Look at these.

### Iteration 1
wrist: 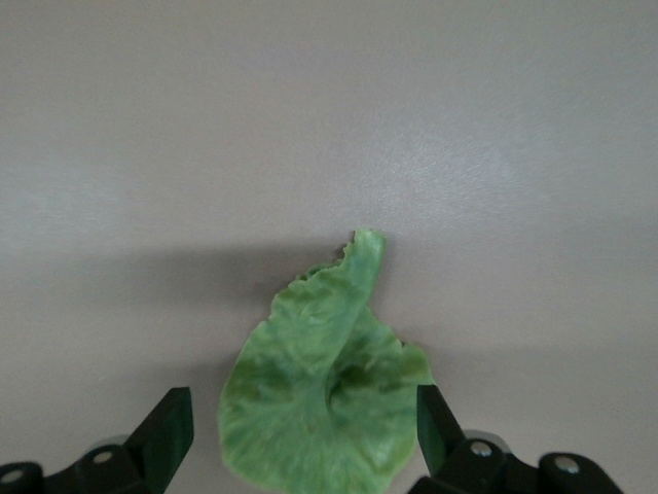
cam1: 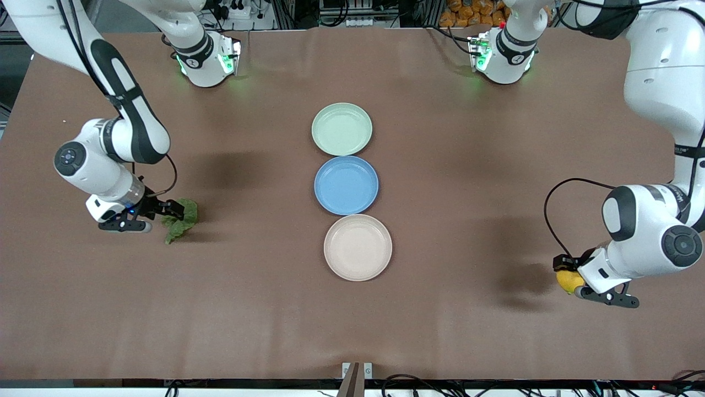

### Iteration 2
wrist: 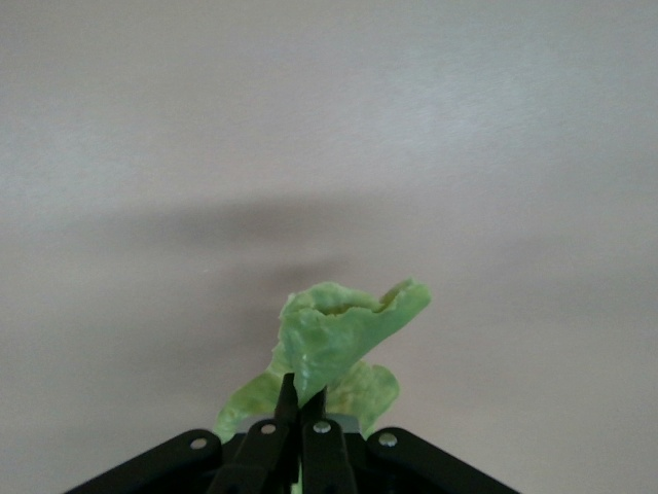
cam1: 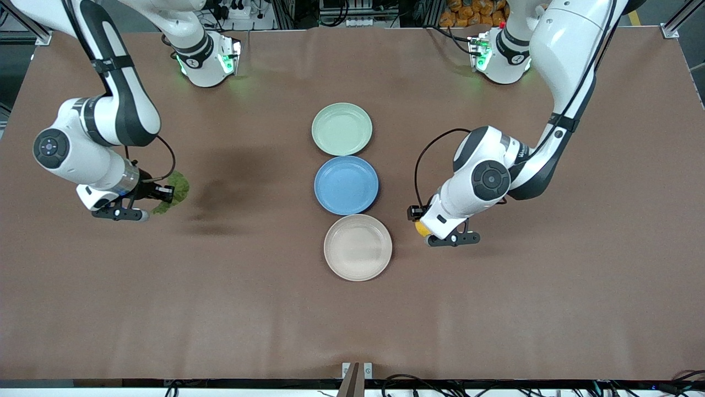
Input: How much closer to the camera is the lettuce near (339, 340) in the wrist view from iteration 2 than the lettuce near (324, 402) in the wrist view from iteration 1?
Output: 2.0 inches
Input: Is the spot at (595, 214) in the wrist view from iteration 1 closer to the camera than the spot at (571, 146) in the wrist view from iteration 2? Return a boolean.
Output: True
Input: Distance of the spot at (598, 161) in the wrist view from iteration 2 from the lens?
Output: ~9.7 inches
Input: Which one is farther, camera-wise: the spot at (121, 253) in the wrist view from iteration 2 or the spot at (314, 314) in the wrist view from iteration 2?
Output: The spot at (121, 253) in the wrist view from iteration 2
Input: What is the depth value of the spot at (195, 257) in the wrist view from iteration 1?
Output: ~8.1 inches
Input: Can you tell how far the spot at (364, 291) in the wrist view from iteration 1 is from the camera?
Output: ~7.5 inches
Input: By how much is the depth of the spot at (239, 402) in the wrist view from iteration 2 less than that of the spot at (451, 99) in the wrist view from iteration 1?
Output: 1.4 inches
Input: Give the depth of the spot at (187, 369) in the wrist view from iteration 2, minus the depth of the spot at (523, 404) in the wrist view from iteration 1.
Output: 3.8 inches
